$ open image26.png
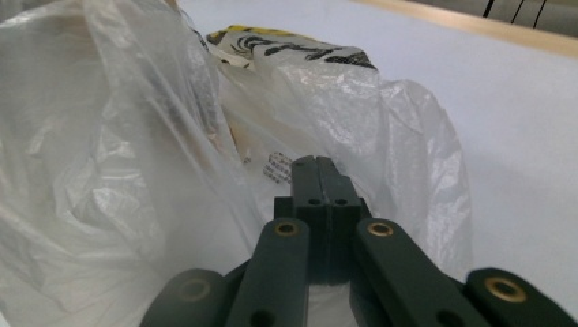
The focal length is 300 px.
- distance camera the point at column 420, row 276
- 5.5cm
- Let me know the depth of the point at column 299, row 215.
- 7.9cm
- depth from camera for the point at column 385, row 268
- 5.6cm
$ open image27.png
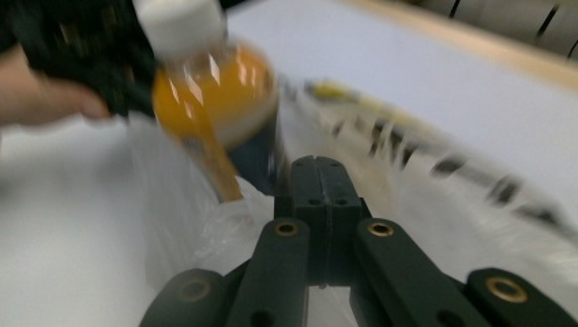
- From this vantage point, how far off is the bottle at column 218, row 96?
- 12.2cm
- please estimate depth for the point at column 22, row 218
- 27.4cm
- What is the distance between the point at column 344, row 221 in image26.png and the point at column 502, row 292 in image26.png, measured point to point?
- 3.6cm
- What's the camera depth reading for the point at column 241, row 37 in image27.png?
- 43.0cm
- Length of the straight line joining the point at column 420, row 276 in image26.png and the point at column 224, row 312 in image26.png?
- 3.6cm
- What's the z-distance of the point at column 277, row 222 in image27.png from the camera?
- 7.4cm
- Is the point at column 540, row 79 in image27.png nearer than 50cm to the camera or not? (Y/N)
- Y
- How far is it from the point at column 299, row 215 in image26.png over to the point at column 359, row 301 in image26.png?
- 2.5cm
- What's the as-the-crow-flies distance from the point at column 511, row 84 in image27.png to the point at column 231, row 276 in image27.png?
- 32.9cm
